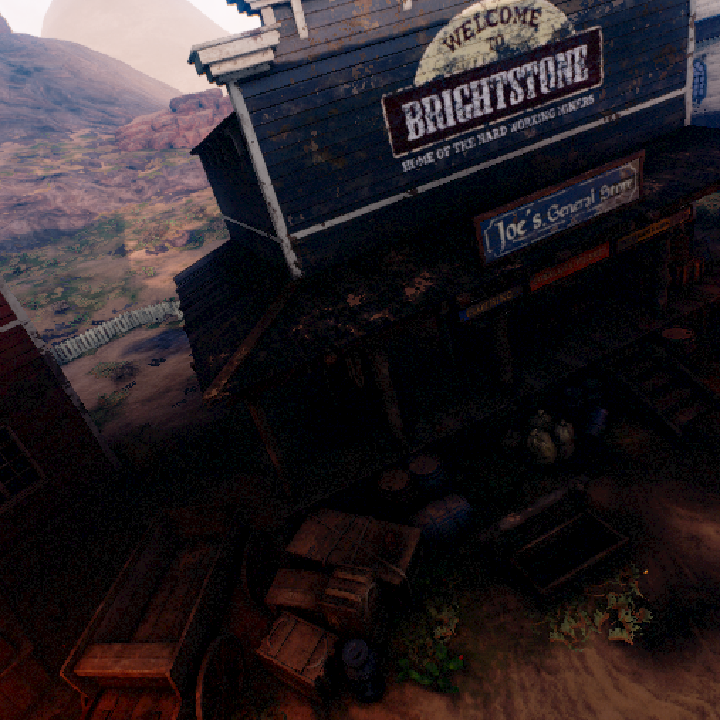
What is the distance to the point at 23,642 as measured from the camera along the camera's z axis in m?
6.87

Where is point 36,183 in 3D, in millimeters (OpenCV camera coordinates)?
(-30366, -16510, 40195)

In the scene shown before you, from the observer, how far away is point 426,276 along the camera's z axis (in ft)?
25.8

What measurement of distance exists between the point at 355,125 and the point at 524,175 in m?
3.94

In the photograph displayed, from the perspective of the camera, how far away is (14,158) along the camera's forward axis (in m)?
44.1

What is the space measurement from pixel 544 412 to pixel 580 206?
405 centimetres

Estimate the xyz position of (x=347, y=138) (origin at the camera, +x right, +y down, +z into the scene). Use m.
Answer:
(-0.26, -3.95, 8.01)

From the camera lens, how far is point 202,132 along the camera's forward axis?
4886 centimetres

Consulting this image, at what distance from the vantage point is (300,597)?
6812 mm

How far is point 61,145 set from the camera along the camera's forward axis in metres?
47.7

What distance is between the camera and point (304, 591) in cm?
688

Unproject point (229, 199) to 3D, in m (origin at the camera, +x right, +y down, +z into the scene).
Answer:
(-3.58, -4.36, 12.02)

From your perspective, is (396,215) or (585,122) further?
(585,122)

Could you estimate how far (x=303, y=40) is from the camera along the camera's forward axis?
7205 millimetres

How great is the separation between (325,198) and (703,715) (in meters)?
8.59

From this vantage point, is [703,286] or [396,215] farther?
[703,286]

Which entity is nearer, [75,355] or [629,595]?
[629,595]

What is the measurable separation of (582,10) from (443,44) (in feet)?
10.4

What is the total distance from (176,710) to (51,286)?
101ft

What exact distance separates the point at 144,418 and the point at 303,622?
10.6 metres

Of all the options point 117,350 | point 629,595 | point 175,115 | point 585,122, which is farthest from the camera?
point 175,115

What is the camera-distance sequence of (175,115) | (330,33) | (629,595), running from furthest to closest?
1. (175,115)
2. (330,33)
3. (629,595)

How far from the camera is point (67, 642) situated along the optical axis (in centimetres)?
777
